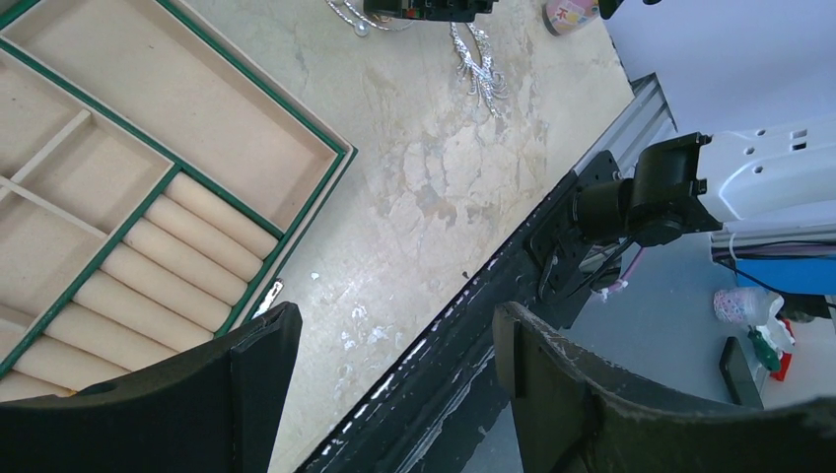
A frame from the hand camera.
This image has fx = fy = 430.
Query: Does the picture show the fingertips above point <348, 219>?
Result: no
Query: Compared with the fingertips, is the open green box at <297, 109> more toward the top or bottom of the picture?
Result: top
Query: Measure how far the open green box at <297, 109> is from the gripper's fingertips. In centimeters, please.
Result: 16.3
